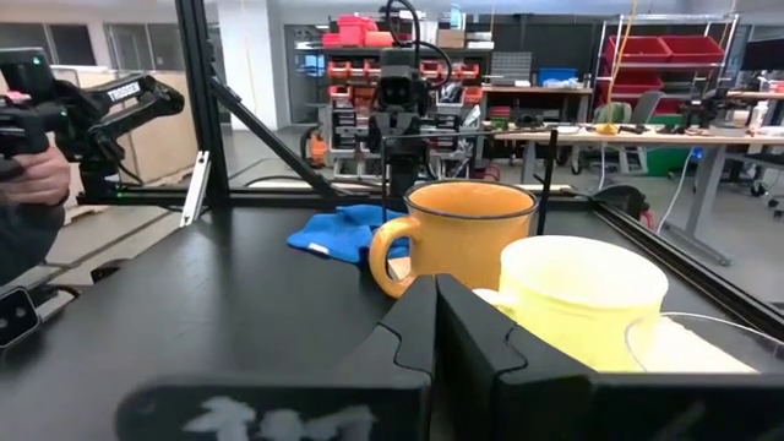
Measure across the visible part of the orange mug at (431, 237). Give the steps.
Physical size ≈ 12.2 cm
Edges: (372, 242), (528, 230)
Size in pixels = sqrt((528 - 372)^2 + (242 - 230)^2) = 156 px
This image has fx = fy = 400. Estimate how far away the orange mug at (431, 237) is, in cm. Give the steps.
Depth = focal length * physical size / size in pixels = 400 * 12.2 / 156 = 31.3 cm
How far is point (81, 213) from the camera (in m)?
2.870
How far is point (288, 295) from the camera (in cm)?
44.8
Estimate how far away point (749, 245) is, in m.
2.571
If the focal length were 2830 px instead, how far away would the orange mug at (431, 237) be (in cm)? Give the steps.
Depth = focal length * physical size / size in pixels = 2830 * 12.2 / 156 = 221.3 cm
